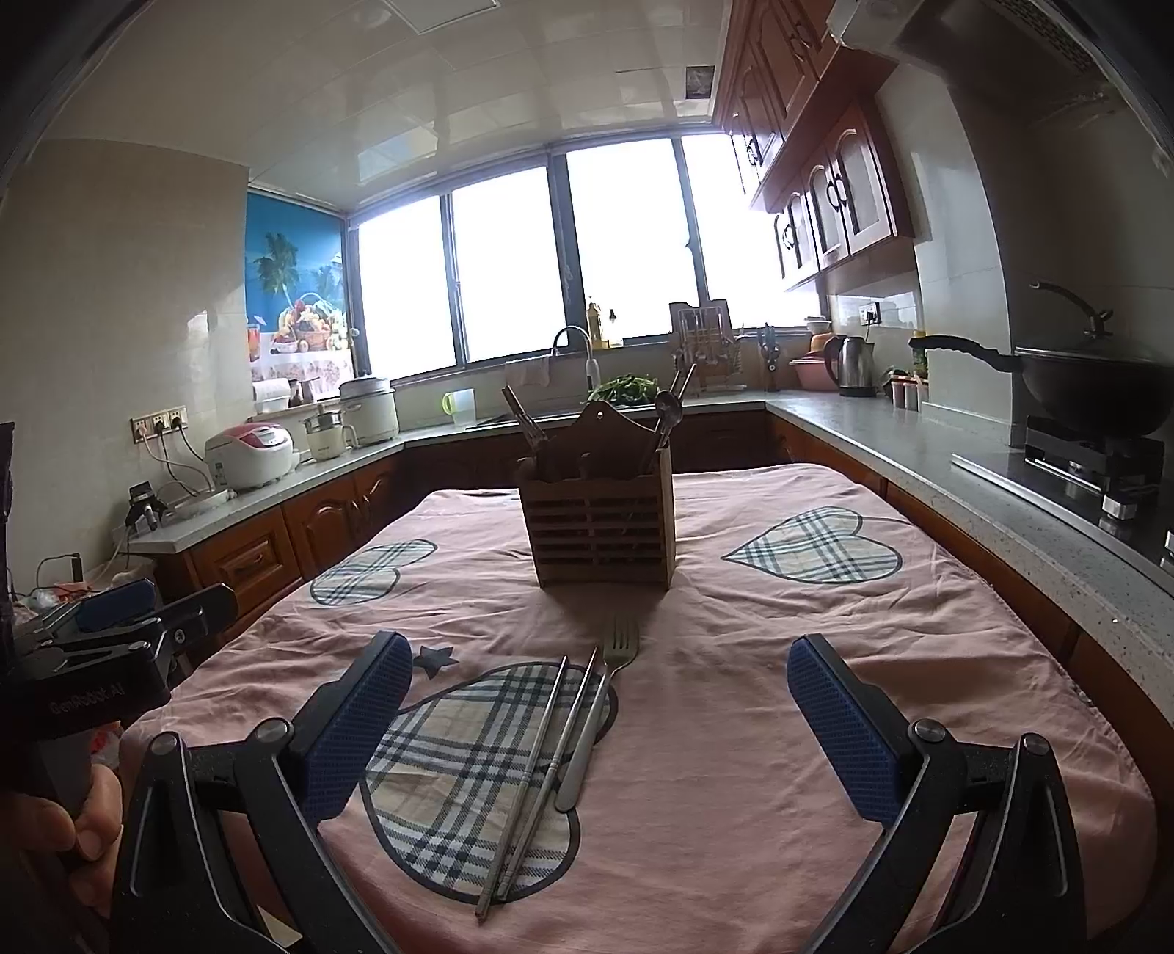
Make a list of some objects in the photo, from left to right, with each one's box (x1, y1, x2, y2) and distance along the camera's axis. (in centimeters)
white rice cooker: [205, 422, 296, 491], 112.4 cm
white rice cooker: [340, 376, 399, 446], 177.1 cm
wooden utensil holder: [519, 447, 676, 590], 45.0 cm
silver fork: [555, 619, 640, 812], 35.0 cm
green leafy vegetable: [590, 375, 659, 406], 179.6 cm
electric kettle: [823, 334, 876, 397], 141.5 cm

